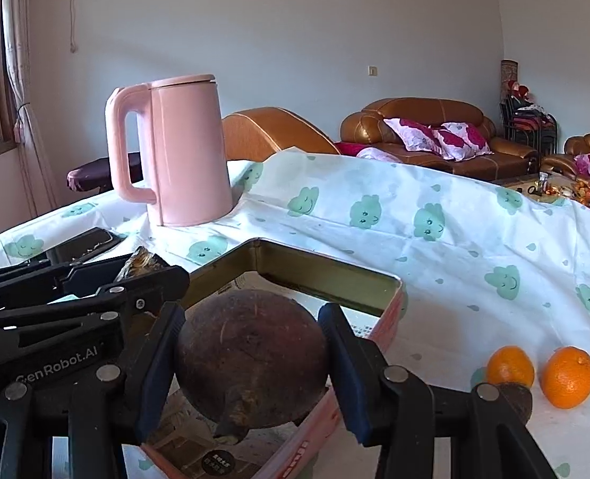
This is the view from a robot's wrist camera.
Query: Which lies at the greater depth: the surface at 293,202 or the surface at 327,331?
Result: the surface at 293,202
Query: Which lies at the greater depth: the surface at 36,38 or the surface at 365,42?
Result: the surface at 365,42
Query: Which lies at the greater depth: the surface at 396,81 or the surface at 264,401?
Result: the surface at 396,81
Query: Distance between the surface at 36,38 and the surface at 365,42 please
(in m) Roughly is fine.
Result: approximately 2.76 m
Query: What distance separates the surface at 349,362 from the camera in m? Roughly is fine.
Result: approximately 0.09 m
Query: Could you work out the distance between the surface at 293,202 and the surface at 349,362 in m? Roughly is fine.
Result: approximately 0.42 m
